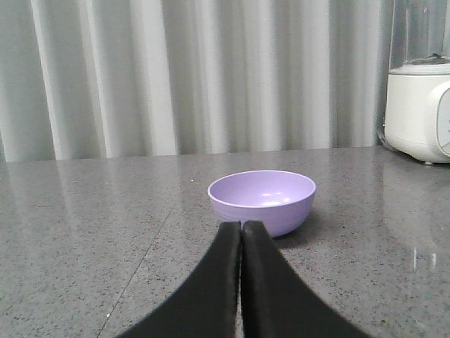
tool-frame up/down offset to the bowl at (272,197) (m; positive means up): -0.17
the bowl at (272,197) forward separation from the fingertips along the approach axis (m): 0.35
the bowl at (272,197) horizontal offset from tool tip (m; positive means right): 0.04
